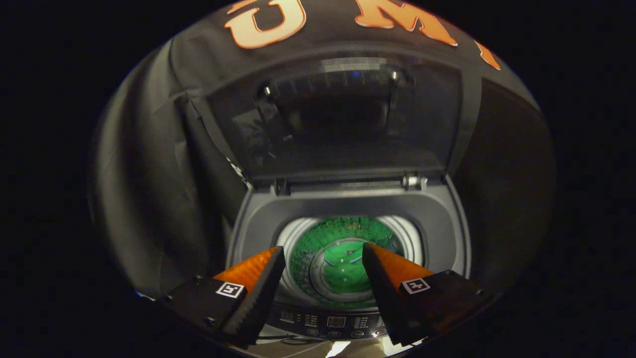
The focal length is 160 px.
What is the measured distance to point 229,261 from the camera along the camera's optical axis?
1.141 feet

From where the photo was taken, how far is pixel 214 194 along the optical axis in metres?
0.688

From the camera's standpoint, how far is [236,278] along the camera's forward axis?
0.272ft

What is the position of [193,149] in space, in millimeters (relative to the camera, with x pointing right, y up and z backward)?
(-549, 176, -513)

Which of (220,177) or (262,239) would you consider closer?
(262,239)

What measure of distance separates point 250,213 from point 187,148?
446mm

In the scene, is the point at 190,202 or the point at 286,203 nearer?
the point at 286,203

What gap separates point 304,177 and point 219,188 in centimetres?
58.8

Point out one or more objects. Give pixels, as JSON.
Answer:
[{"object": "washer", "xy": [447, 214]}, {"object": "lid", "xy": [347, 124]}, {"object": "control panel", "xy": [335, 322]}]

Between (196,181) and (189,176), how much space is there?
0.153ft

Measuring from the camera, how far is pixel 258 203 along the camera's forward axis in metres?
0.424

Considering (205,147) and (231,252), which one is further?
(205,147)

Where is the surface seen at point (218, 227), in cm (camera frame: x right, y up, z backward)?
(-50.9, -23.6, -66.1)

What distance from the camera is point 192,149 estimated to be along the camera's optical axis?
508 mm

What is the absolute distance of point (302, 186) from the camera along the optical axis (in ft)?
1.270

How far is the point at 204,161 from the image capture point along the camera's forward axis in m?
0.594

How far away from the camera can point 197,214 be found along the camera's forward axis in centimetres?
54.1

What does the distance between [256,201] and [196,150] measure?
1.431 ft
